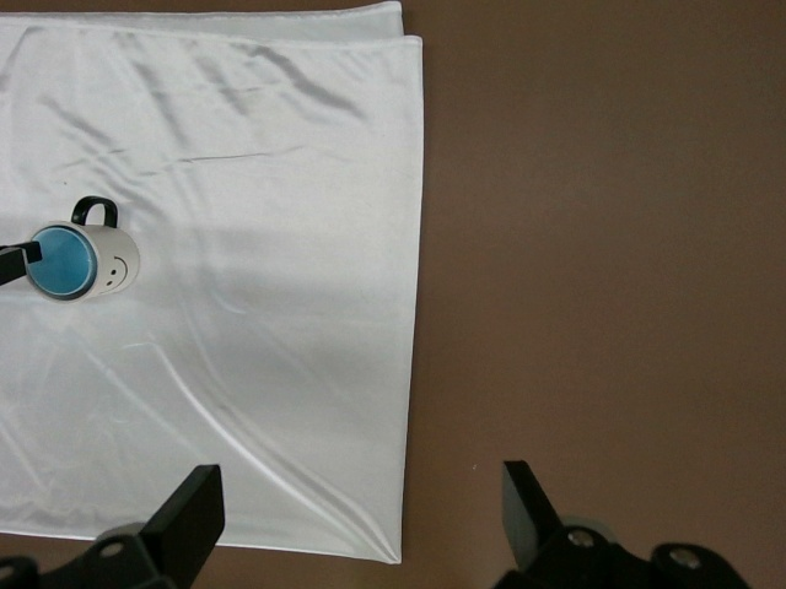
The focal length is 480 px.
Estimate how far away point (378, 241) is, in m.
0.594
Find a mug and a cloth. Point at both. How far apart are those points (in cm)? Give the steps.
Mug: at (91, 260), depth ≈ 53.1 cm
Cloth: at (252, 141), depth ≈ 58.6 cm
Offset in the image plane ≈ 22.4 cm
Depth offset = 58.6 − 53.1 = 5.5 cm
Distance = √(offset in the image plane² + depth offset²) = √(22.4² + 5.5²) = 23.1 cm
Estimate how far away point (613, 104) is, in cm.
55.3
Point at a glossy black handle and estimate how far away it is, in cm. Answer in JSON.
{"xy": [86, 203], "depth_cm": 54.8}
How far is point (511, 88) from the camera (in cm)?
55.9
